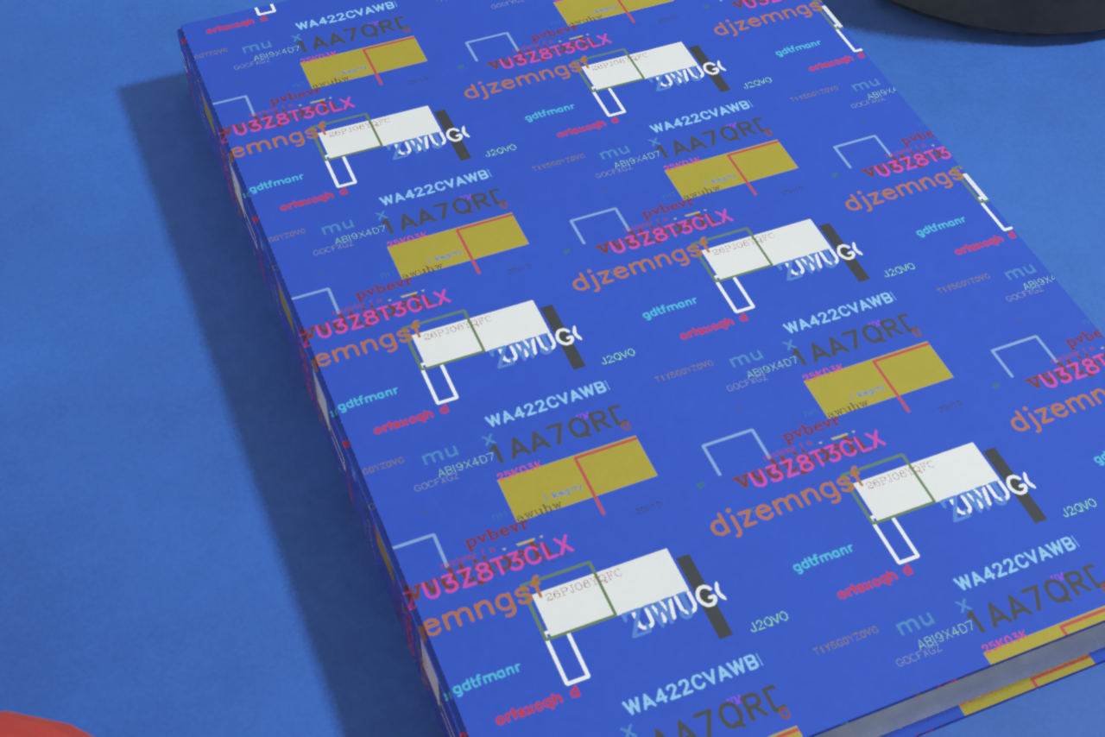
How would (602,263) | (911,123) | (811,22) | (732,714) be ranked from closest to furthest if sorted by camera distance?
(732,714)
(602,263)
(911,123)
(811,22)

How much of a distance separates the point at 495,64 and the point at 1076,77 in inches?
5.20

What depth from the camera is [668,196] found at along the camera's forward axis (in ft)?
0.935

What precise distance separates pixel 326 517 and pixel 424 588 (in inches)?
1.40

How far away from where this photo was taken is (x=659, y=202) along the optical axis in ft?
0.932

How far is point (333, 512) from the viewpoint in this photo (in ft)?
0.850

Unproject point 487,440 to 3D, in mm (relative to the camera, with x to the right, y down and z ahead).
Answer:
(-11, 12, 248)

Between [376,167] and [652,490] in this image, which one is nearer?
[652,490]

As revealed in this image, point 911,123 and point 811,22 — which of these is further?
point 811,22

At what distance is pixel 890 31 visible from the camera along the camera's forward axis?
0.346 metres

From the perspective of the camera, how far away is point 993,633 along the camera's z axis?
0.227 m

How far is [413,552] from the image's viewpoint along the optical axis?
0.234 m

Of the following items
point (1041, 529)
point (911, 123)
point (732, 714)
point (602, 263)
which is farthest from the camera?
point (911, 123)

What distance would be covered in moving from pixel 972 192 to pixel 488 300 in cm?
9.6

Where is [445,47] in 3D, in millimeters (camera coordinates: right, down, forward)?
(-22, -66, 312)

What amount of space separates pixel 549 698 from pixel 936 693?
2.36 inches

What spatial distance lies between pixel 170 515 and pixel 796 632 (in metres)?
0.108

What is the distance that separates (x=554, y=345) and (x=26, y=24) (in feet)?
0.533

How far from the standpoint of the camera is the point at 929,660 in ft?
0.733

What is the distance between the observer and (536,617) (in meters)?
0.227

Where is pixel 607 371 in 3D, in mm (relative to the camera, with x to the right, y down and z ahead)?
(9, 1, 257)

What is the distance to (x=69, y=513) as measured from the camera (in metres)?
0.258

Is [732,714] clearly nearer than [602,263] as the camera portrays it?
Yes
